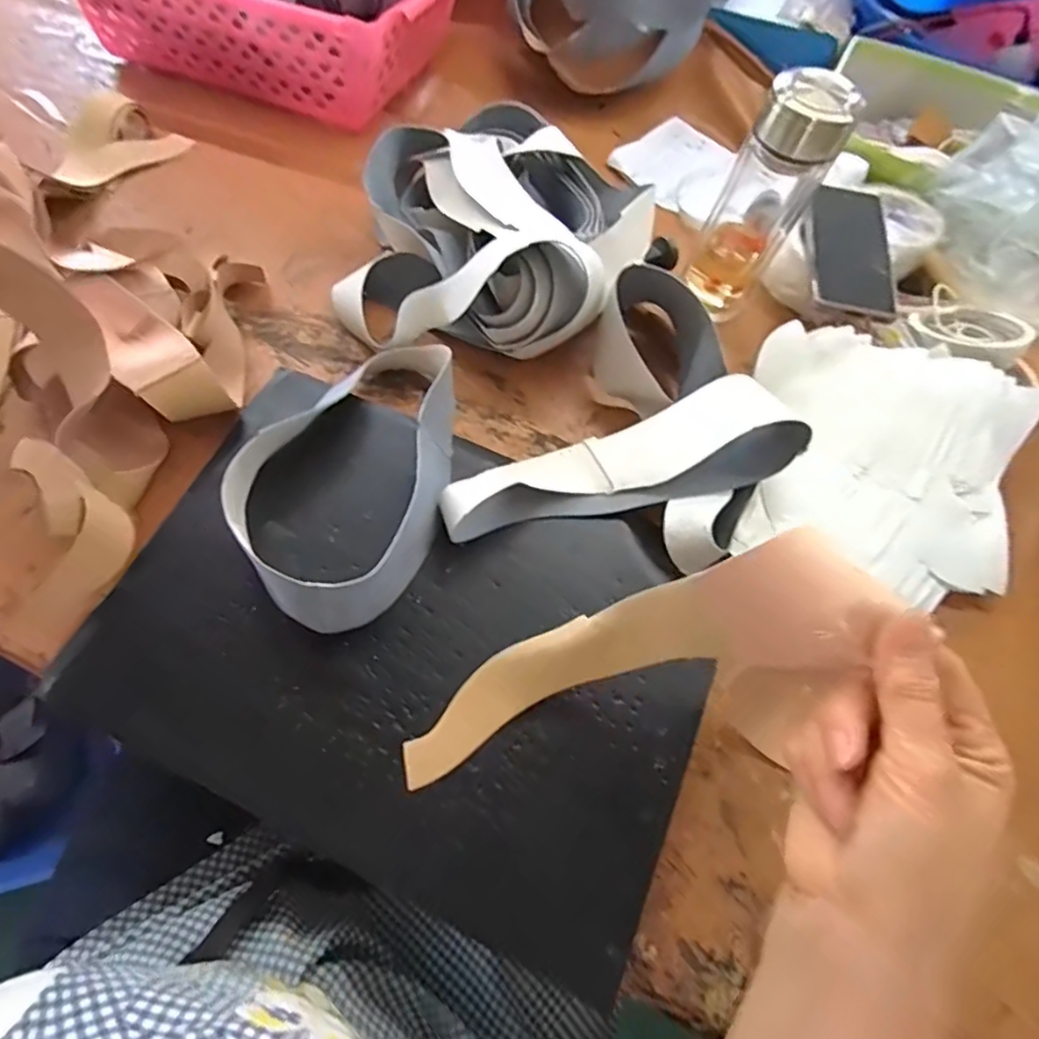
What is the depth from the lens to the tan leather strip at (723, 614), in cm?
34.4
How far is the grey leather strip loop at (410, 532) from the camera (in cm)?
46.3
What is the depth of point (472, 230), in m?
0.53
